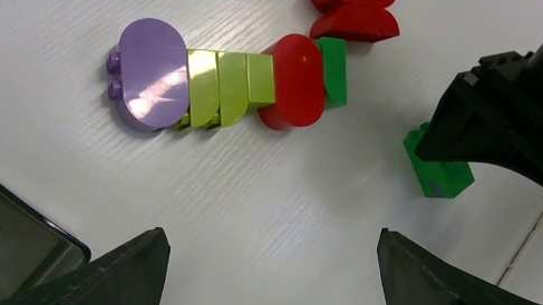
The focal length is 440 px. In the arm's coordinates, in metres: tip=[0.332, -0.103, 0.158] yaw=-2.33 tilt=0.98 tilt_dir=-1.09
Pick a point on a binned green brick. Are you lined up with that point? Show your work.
Binned green brick: at (332, 48)
Going straight down, the gripper lands at: (178, 223)
Error right in the image ≈ 0.103 m
Error up in the image ≈ 0.123 m
Image right, in the arm's axes = (cos(yaw), sin(yaw)) = (cos(-2.33), sin(-2.33)) = (-0.688, -0.725)
Image up, in the arm's axes = (-sin(yaw), cos(yaw)) = (0.725, -0.688)
Move = error right × image right + error up × image up = 0.103 × (-0.688, -0.725) + 0.123 × (0.725, -0.688) = (0.018, -0.159) m
Goal = tip + move = (0.332, -0.103) + (0.018, -0.159) = (0.350, -0.262) m
Length of the move = √(0.018² + (-0.159)²) = 0.160 m
Lined up (within 0.02 m)? 0.160 ≥ 0.02, so no
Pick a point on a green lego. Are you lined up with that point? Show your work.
Green lego: at (444, 178)
Going straight down, the gripper lands at: (178, 223)
Error right in the image ≈ 0.215 m
Error up in the image ≈ 0.032 m
Image right, in the arm's axes = (cos(yaw), sin(yaw)) = (cos(-2.33), sin(-2.33)) = (-0.688, -0.725)
Image up, in the arm's axes = (-sin(yaw), cos(yaw)) = (0.725, -0.688)
Move = error right × image right + error up × image up = 0.215 × (-0.688, -0.725) + 0.032 × (0.725, -0.688) = (-0.125, -0.178) m
Goal = tip + move = (0.332, -0.103) + (-0.125, -0.178) = (0.207, -0.281) m
Length of the move = √((-0.125)² + (-0.178)²) = 0.218 m
Lined up (within 0.02 m)? 0.218 ≥ 0.02, so no
